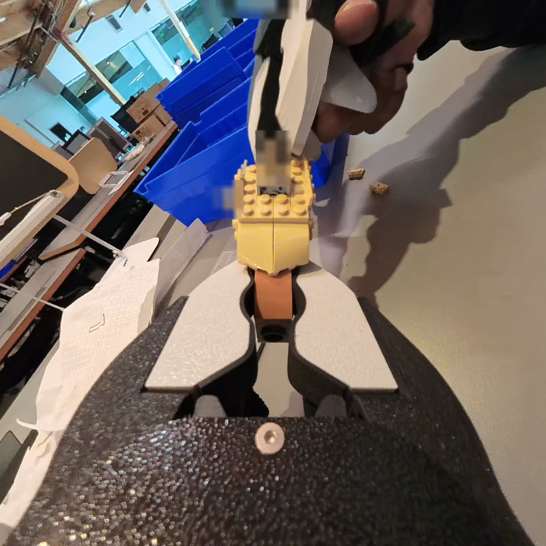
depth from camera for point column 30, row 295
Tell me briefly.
The camera is 1406mm from point column 30, row 295.
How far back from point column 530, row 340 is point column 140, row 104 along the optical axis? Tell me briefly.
Point column 140, row 104 is farther by 2093mm.
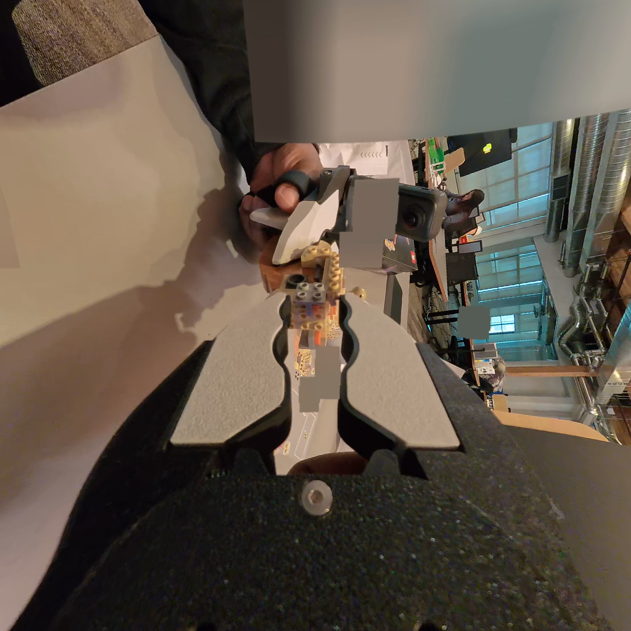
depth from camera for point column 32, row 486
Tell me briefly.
The camera is 141mm from point column 32, row 486.
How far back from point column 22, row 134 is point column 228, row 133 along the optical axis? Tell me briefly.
Point column 228, row 133 is farther by 125mm.
